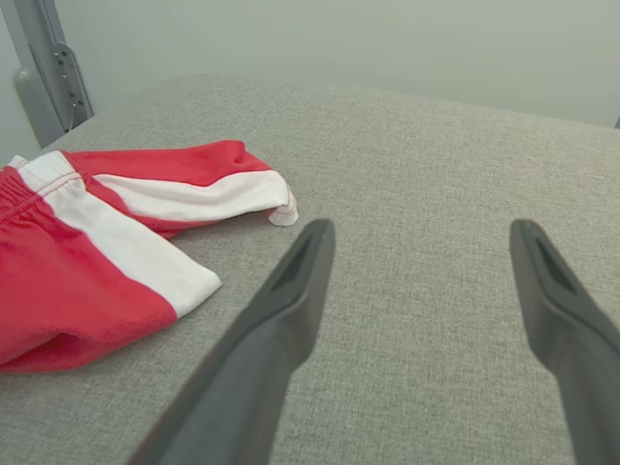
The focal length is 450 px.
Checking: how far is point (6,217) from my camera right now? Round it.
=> Roughly 9 inches.
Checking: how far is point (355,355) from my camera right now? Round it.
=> Roughly 8 inches.
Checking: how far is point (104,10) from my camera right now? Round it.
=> Roughly 31 inches.
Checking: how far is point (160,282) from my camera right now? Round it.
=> Roughly 9 inches.
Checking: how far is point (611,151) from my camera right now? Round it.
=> Roughly 13 inches.
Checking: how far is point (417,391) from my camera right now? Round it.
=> Roughly 8 inches.
